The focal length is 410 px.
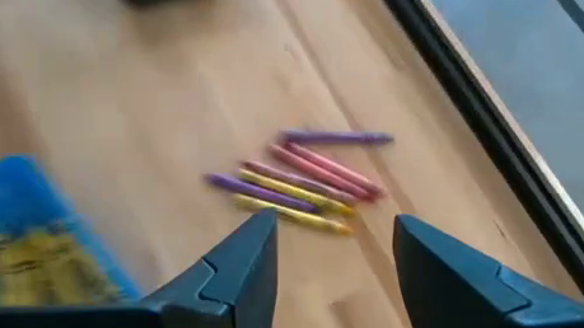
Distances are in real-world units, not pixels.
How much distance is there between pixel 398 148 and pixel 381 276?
0.11 metres

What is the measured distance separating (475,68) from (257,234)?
0.34m

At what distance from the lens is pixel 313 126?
340 mm

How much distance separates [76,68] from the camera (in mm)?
335

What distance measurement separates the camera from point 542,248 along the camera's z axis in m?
0.33

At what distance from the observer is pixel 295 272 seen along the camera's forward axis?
301 mm

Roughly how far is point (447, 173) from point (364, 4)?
17.6 cm

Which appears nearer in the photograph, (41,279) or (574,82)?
(41,279)

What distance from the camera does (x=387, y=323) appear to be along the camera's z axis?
29.6 centimetres

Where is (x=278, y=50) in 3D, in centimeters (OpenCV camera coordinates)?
(-1.2, -9.9, 36.0)

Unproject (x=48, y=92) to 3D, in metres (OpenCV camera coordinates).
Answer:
(-0.190, -0.056, 0.326)

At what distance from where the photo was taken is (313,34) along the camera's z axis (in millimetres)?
369

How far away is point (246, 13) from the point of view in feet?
1.21

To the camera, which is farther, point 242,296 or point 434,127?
point 434,127

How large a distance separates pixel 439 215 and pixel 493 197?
0.167 feet

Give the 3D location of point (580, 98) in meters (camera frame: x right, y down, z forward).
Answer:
(1.038, -0.235, 1.432)

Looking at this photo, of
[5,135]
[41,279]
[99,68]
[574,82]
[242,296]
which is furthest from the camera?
[574,82]

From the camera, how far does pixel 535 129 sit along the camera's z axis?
53.82 inches

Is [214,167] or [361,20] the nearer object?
[214,167]

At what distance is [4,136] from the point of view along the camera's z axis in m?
0.31

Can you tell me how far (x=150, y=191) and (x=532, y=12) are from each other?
1.72 metres

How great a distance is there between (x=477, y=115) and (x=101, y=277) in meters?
0.32

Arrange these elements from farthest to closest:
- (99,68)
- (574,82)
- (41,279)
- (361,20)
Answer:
(574,82) → (361,20) → (99,68) → (41,279)
